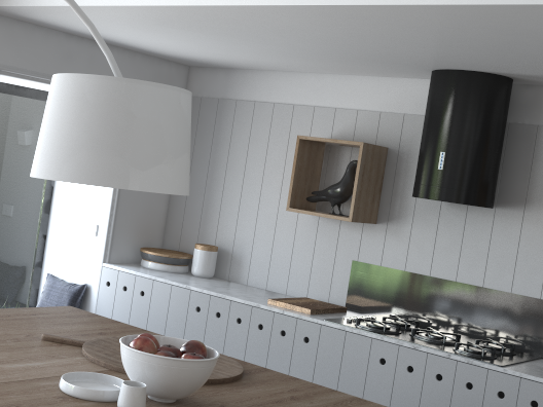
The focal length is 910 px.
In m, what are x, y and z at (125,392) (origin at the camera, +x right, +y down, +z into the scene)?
(-0.42, 0.54, 2.60)

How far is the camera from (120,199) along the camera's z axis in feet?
19.5

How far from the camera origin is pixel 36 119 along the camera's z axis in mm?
6010

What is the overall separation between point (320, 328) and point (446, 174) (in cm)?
105

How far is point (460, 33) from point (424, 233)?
1.77m

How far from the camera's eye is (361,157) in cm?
518

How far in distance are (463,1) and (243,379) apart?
151 centimetres

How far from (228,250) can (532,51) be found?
2.67 m

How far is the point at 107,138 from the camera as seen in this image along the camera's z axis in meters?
2.32

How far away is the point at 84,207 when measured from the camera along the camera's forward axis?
6023 mm

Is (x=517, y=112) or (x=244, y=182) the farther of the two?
(x=244, y=182)

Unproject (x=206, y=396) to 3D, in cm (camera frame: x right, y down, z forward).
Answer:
(-21, 62, 295)

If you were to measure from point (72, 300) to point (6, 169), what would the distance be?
98 cm

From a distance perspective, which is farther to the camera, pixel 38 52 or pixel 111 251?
pixel 111 251

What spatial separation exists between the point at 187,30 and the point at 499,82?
1603 mm

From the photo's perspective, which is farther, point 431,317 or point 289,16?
point 431,317

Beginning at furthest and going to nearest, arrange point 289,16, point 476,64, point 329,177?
point 329,177, point 476,64, point 289,16

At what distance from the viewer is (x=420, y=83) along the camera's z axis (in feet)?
17.5

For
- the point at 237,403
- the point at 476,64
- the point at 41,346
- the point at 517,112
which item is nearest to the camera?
the point at 237,403

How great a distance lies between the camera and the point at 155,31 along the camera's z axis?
477cm

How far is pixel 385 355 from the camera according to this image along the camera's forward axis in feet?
15.5

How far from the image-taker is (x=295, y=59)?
5.18 m

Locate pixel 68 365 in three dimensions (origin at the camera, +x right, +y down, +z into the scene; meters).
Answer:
(-0.69, 0.55, 3.04)
